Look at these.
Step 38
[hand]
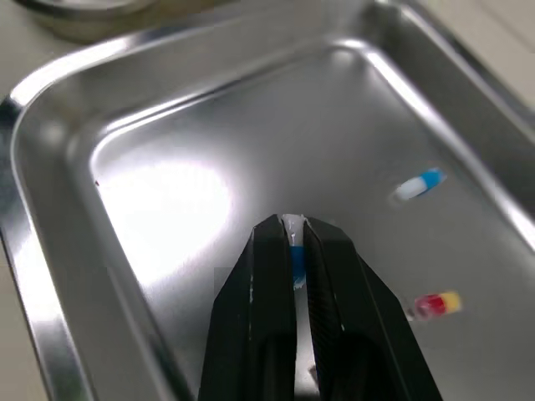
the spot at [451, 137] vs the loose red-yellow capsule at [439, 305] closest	loose red-yellow capsule at [439, 305]
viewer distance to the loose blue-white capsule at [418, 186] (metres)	0.148
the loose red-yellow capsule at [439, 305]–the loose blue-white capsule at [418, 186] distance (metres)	0.052
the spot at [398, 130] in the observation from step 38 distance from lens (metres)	0.167
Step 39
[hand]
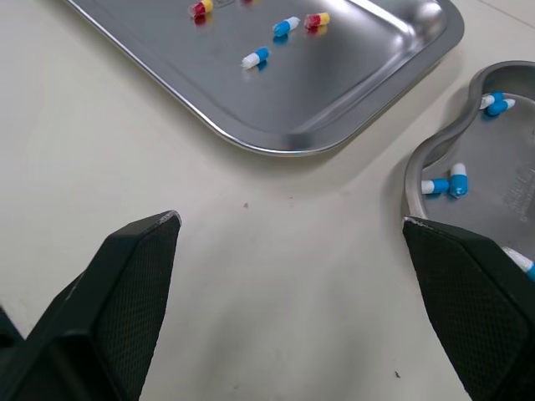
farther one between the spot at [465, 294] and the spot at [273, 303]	spot at [273, 303]
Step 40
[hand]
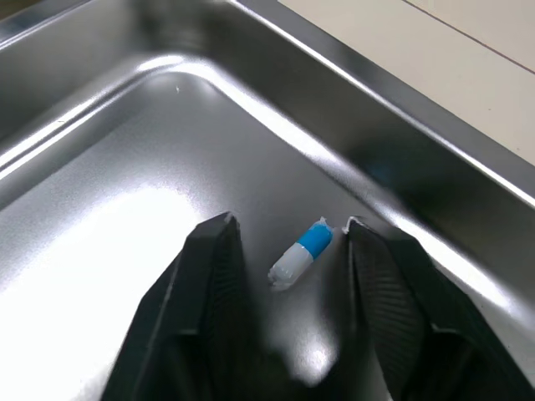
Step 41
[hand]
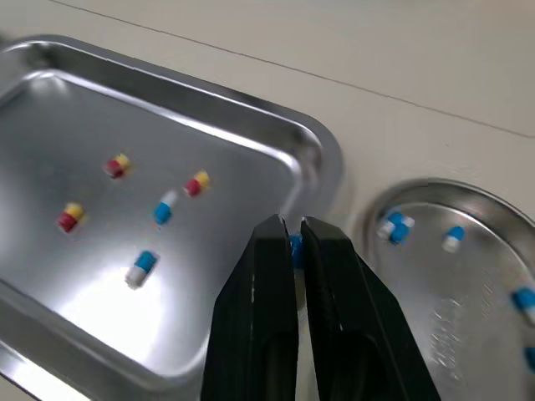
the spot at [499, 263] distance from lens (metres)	0.192
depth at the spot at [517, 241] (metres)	0.189
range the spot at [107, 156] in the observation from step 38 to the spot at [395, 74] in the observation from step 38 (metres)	0.153
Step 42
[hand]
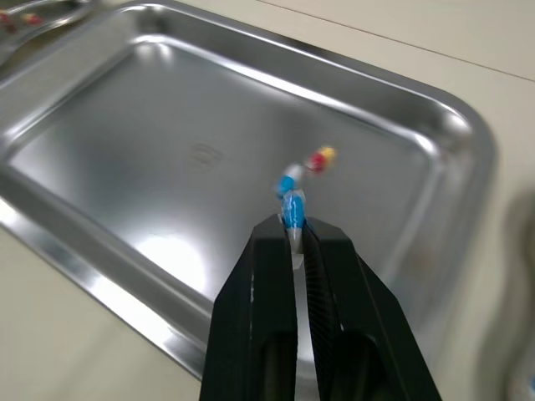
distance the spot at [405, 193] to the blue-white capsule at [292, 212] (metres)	0.119
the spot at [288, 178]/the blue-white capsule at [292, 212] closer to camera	blue-white capsule at [292, 212]
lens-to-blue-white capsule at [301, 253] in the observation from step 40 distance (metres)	0.097
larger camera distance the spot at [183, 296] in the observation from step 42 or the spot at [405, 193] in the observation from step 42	spot at [405, 193] in the observation from step 42
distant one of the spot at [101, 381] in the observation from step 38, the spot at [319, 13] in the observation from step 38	spot at [319, 13] in the observation from step 38
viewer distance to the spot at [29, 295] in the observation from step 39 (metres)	0.131
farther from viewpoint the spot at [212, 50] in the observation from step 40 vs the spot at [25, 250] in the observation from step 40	spot at [212, 50] in the observation from step 40
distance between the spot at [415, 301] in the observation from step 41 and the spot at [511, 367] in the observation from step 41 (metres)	0.054
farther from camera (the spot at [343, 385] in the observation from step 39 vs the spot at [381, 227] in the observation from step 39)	spot at [381, 227] in the observation from step 39
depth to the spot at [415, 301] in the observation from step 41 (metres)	0.177
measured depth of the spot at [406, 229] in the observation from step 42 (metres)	0.181
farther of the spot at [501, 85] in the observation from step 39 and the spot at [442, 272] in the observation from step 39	spot at [501, 85] in the observation from step 39
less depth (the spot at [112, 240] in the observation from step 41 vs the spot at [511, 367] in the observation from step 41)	spot at [511, 367] in the observation from step 41
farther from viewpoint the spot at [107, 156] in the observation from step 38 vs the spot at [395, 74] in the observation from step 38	spot at [395, 74] in the observation from step 38
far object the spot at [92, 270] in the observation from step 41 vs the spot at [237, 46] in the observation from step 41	spot at [237, 46] in the observation from step 41
